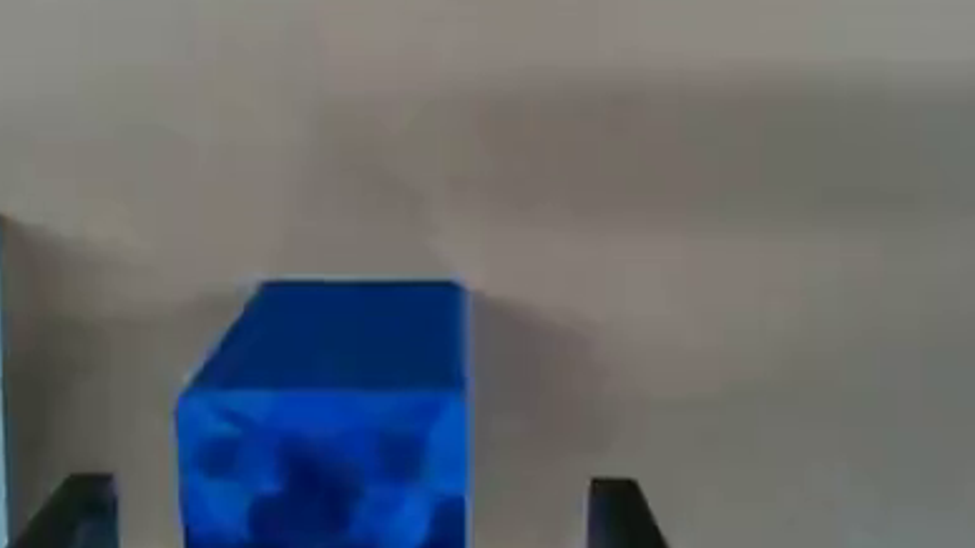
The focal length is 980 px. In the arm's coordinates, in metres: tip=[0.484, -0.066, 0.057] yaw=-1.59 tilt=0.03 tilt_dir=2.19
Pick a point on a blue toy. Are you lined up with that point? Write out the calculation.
Blue toy: pixel (322, 483)
Where the gripper would land: (357, 506)
Offset right in the picture ≈ -0.004 m
Offset up in the picture ≈ 0.009 m
Picture right, in the arm's axes = (cos(yaw), sin(yaw)) = (cos(-1.59), sin(-1.59)) = (-0.019, -1.000)
Picture up, in the arm's axes = (-sin(yaw), cos(yaw)) = (1.000, -0.019)
Move = offset right × picture right + offset up × picture up = -0.004 × (-0.019, -1.000) + 0.009 × (1.000, -0.019) = (0.009, 0.004) m
New position = tip + move = (0.484, -0.066) + (0.009, 0.004) = (0.493, -0.062) m
Distance to move = √(0.009² + 0.004²) = 0.010 m
Lined up (within 0.02 m)? 0.010 < 0.02, so yes
